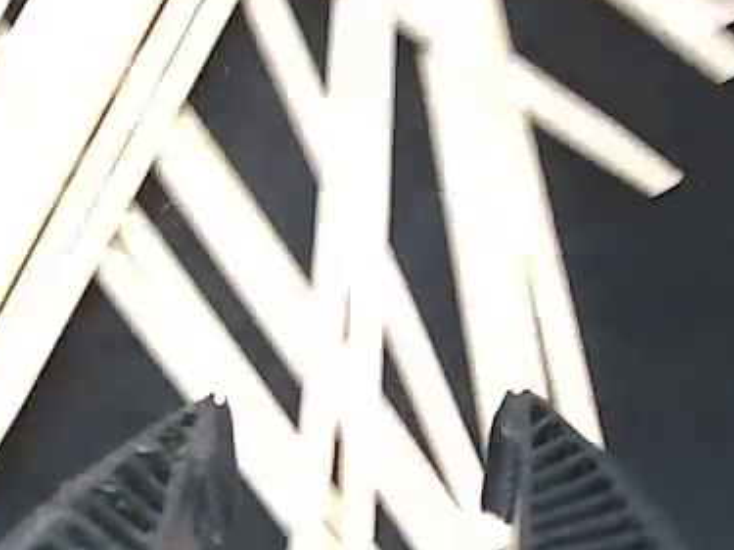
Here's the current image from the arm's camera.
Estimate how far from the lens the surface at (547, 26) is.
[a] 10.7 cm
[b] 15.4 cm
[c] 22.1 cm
[c] 22.1 cm
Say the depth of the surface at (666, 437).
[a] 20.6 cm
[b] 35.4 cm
[a] 20.6 cm
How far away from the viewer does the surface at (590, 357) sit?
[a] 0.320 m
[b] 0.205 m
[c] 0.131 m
[b] 0.205 m
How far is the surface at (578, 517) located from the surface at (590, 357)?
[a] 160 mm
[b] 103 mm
[b] 103 mm
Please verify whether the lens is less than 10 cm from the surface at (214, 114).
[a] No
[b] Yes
[a] No
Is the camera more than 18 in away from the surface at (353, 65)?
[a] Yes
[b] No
[b] No
